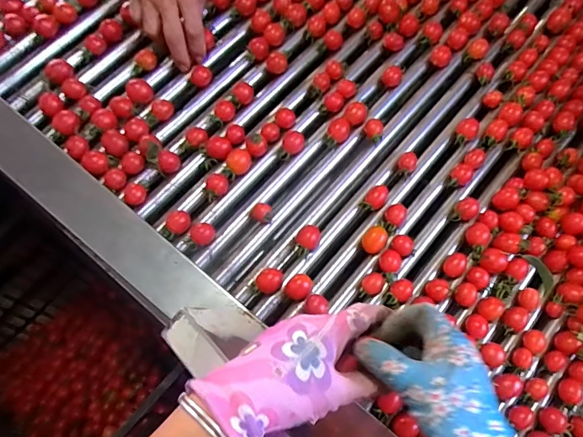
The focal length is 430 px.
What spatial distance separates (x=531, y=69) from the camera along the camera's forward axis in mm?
590

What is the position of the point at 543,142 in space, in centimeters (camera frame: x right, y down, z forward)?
(33.6, -10.1, 54.8)

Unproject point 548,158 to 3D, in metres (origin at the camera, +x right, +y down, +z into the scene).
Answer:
(0.347, -0.080, 0.552)

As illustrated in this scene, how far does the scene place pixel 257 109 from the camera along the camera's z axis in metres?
0.573

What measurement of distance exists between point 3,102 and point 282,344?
43.7 cm

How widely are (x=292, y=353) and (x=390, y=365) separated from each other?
70 millimetres

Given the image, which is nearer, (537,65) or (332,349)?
(332,349)

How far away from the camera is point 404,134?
575mm

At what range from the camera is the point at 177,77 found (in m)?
0.592

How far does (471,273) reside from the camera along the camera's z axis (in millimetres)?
491

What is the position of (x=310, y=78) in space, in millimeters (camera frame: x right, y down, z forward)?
(29, -186, 596)

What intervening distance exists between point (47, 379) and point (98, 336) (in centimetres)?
11.0

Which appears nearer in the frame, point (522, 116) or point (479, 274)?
point (479, 274)

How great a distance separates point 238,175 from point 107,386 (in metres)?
0.549

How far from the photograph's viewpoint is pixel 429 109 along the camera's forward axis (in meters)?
0.594

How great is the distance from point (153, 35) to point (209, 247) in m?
0.263

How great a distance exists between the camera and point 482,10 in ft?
2.008

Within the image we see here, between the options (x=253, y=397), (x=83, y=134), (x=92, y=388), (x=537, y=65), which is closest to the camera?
(x=253, y=397)

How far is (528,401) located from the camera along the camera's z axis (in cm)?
44.2

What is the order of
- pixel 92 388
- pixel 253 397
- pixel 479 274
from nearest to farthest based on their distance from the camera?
1. pixel 253 397
2. pixel 479 274
3. pixel 92 388

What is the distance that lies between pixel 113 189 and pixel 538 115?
546 mm

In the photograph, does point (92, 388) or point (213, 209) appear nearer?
point (213, 209)

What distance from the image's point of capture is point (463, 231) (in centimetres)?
52.0
